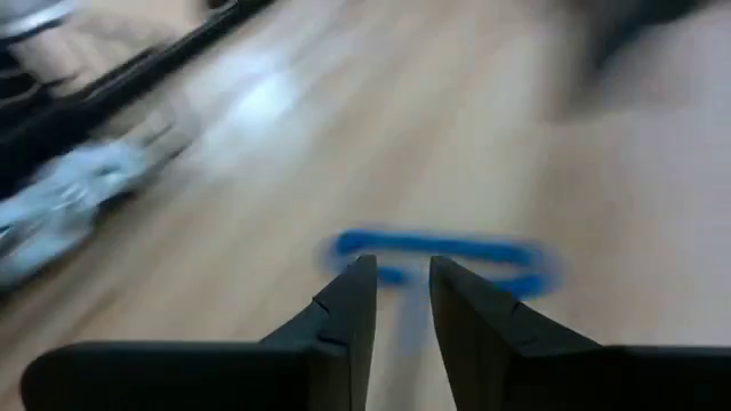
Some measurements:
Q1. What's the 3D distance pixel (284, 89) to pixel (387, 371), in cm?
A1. Straight line: 24.4 centimetres.

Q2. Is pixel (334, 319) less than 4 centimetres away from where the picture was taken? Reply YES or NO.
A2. NO

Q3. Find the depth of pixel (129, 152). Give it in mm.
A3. That's 250 millimetres.

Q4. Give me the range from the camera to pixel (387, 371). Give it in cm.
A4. 14.7 centimetres.

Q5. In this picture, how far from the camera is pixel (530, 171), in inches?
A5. I'd estimate 8.0 inches.

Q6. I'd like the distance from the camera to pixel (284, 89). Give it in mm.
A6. Maybe 309 millimetres.

